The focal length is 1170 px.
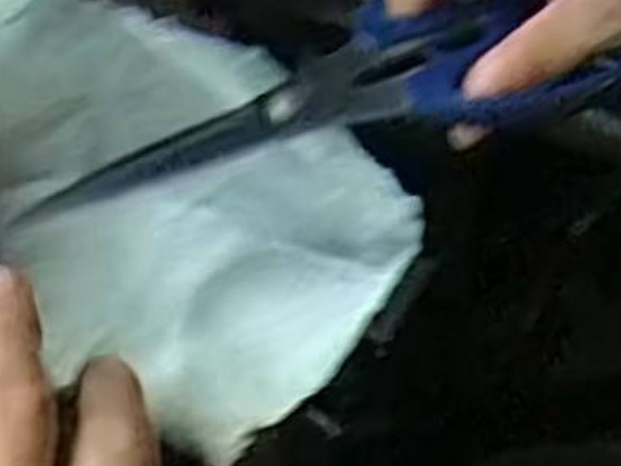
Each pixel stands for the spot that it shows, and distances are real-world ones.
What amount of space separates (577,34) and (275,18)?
48.8 centimetres

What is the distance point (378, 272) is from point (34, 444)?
12.8 cm

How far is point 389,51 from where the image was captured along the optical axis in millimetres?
346

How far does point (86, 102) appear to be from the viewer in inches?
15.05

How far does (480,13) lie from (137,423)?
0.536 feet

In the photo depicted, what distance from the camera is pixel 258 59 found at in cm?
40.5

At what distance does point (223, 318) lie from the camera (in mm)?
342

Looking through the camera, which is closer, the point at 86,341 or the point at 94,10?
the point at 86,341

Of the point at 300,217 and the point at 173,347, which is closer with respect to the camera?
the point at 173,347

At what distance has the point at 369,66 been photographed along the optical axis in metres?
0.342

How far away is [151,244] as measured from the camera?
362mm

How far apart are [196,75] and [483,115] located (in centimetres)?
11.1

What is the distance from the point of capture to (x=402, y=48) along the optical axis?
346mm

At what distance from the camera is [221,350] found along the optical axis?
33.4 cm

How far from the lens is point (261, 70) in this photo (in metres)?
0.405

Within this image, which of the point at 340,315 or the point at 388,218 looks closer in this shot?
the point at 340,315

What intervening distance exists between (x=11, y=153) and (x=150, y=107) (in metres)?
0.047

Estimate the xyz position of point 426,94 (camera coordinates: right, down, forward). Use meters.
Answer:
(0.033, -0.040, 0.336)

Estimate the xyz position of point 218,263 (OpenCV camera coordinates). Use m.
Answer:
(-0.027, 0.009, 0.355)

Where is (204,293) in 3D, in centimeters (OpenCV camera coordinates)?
(-3.1, 1.8, 34.9)

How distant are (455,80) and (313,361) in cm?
9.0
